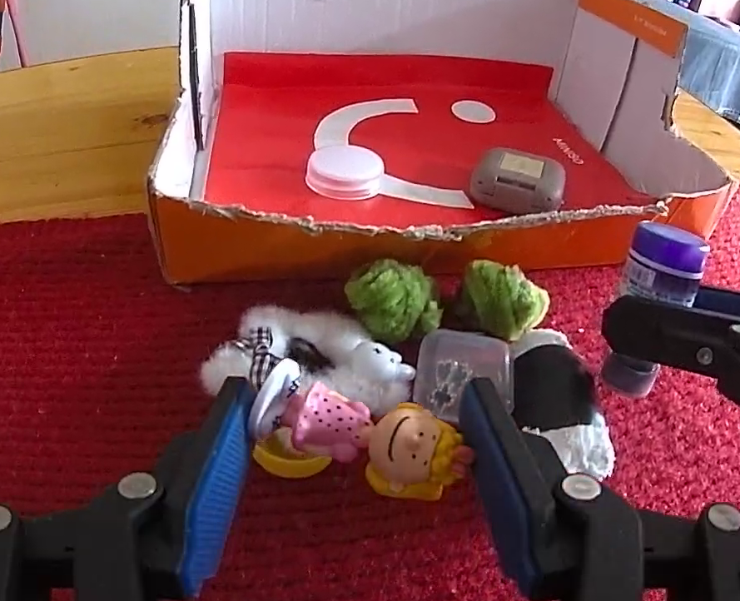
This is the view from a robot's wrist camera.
Prompt: How far from the spot at (504,411) is the spot at (166,515)? Measure in centimeters.
Response: approx. 6.9 cm

Prompt: which of the spot at (166,515) and the spot at (395,128) does the camera see from farther away
Response: the spot at (395,128)

Prompt: Which one is more in the foreground, the spot at (427,14) or the spot at (179,469)?
Response: the spot at (179,469)

